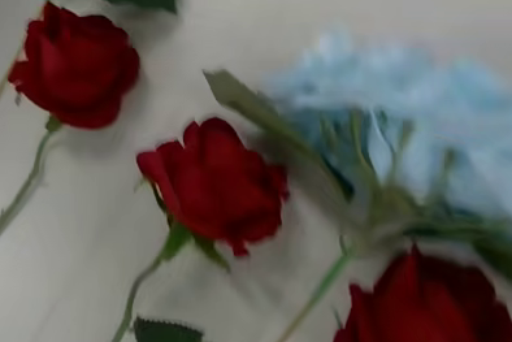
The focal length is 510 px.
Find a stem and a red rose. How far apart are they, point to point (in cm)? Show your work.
Stem: at (339, 263), depth: about 29.5 cm
Red rose: at (79, 72), depth: about 36.5 cm
Offset in the image plane: about 20.6 cm
Depth offset = 36.5 - 29.5 = 7.0 cm
Straight-line distance = sqrt(offset in the image plane^2 + depth offset^2) = sqrt(20.6^2 + 7.0^2) = 21.8 cm
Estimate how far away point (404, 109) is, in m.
0.192
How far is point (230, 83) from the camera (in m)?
0.284
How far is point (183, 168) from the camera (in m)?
0.295
